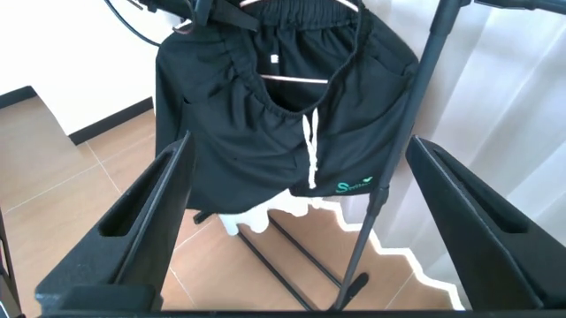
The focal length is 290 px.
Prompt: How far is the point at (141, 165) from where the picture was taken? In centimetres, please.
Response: Close to 167.1 centimetres.

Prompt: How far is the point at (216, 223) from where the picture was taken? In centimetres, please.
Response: Close to 141.5 centimetres.

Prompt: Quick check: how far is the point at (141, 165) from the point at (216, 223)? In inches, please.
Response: Roughly 24.6 inches.

